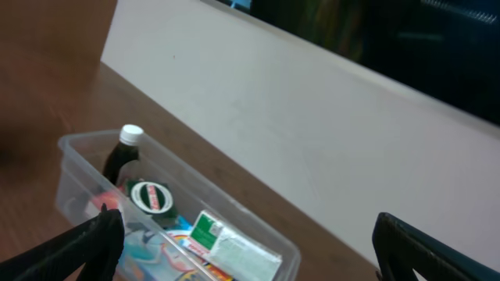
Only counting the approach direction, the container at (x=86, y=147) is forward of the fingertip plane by 22.8 cm.
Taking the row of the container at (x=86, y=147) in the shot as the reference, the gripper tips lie below it.
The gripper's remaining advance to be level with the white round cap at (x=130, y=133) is 25.6 cm.
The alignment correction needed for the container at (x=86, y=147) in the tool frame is 21.7 cm left and 7.9 cm down.
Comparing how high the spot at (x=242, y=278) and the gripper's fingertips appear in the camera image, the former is lower.
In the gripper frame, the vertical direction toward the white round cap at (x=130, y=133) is down.
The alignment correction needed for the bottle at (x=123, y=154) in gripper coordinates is 18.1 cm left and 10.1 cm down.
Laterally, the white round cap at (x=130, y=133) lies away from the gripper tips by 16.7 cm left.
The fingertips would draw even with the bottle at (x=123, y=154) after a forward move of 25.1 cm.
